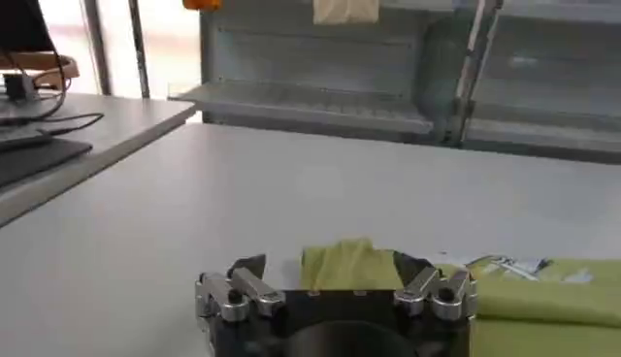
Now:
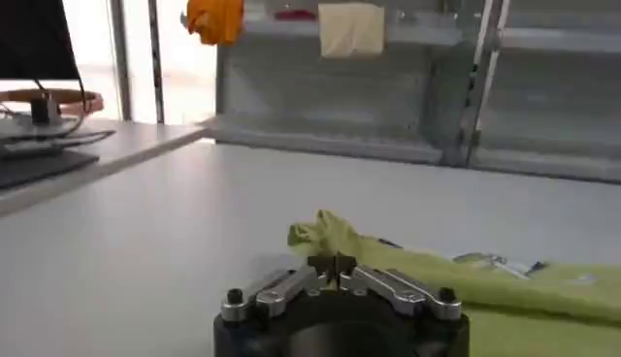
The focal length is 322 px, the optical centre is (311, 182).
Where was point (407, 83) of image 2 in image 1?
[400, 50]
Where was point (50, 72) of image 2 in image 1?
[21, 42]
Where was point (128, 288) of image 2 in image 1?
[152, 303]
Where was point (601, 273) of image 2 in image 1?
[595, 267]
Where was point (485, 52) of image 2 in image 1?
[484, 20]
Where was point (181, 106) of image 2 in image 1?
[166, 75]
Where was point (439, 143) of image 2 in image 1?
[431, 113]
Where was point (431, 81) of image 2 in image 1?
[425, 47]
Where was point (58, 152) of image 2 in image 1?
[48, 141]
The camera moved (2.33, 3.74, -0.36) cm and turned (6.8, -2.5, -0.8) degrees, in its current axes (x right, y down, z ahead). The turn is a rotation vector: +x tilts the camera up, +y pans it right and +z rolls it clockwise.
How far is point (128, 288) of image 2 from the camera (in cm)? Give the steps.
Match in image 1: (152, 303)
Lens distortion: small
Without the rotation = (152, 303) rotated by (-6.8, 2.5, 0.8) degrees = (159, 343)
Shift in y = 343 - 288 = 55 px
Pixels from centre = 343 - 182 = 161 px
Depth = (focal length * move down - pixels from centre * move ahead) / shift = (322 * 3.74 - 161 * (-0.36)) / 55 = (1204.28 - (-57.96)) / 55 = 1262.24 / 55 = 22.9 cm
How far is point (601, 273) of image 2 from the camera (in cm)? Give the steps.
Match in image 1: (595, 267)
Lens distortion: small
Without the rotation = (595, 267) rotated by (-6.8, 2.5, 0.8) degrees = (632, 319)
Shift in y = 319 - 273 = 46 px
Pixels from centre = 319 - 182 = 137 px
Depth = (focal length * move down - pixels from centre * move ahead) / shift = (322 * 3.74 - 137 * (-0.36)) / 46 = (1204.28 - (-49.32)) / 46 = 1253.6 / 46 = 27.3 cm
